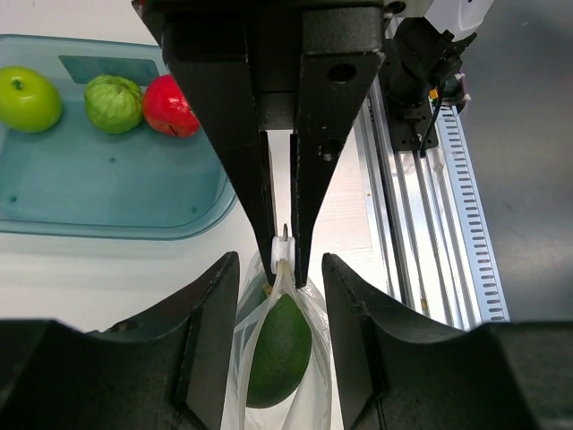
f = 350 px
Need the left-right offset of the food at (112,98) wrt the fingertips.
left by 215 millimeters

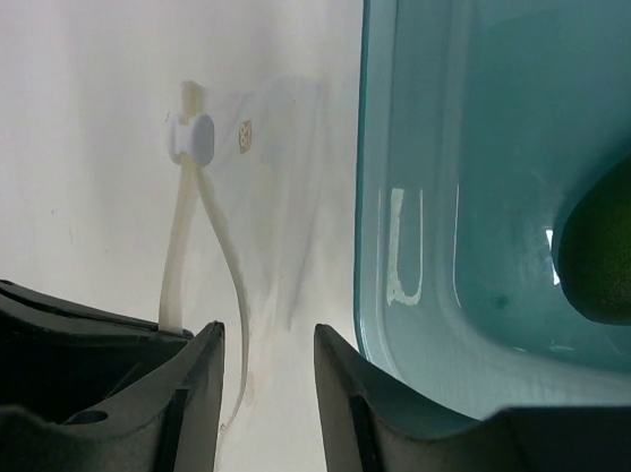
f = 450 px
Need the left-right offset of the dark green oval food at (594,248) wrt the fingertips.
right by 137 millimeters

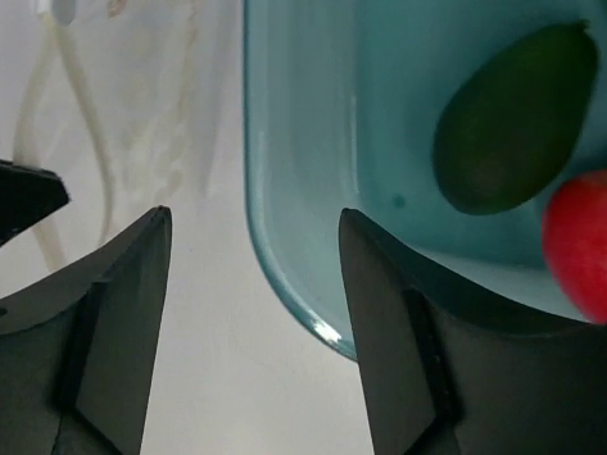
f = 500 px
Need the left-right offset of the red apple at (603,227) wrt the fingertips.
right by 141 millimeters

